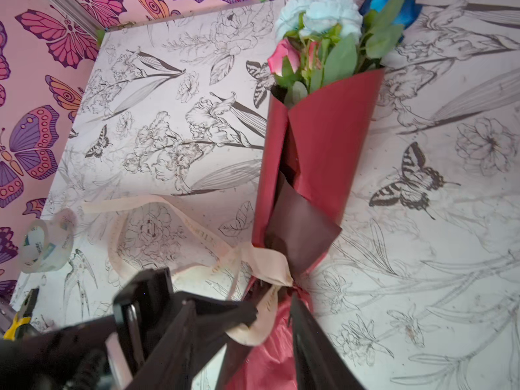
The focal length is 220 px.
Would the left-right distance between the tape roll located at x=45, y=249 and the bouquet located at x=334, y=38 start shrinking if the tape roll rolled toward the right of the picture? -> yes
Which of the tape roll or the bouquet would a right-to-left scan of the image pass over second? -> the tape roll
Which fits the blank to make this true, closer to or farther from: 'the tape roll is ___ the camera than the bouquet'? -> farther from
